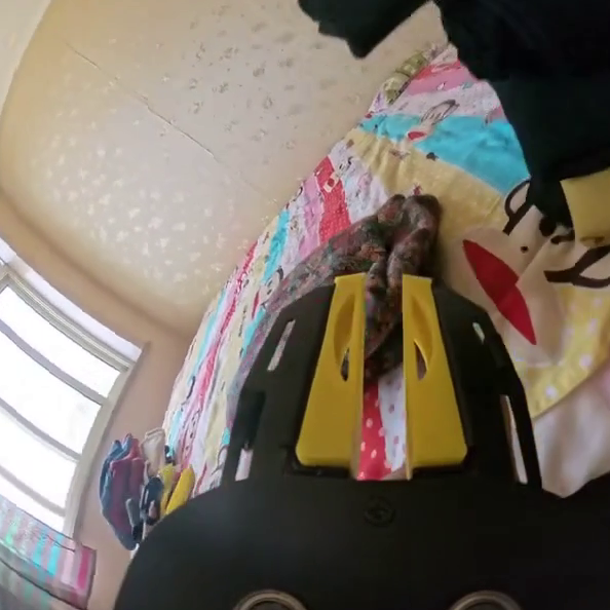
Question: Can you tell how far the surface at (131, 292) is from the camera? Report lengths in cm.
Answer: About 227.5 cm.

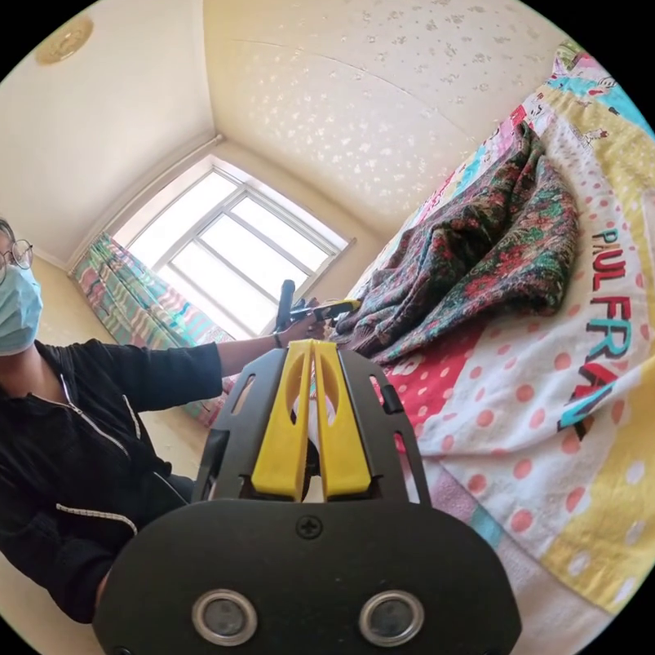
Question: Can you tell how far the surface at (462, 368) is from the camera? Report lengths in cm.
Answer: About 14.9 cm.

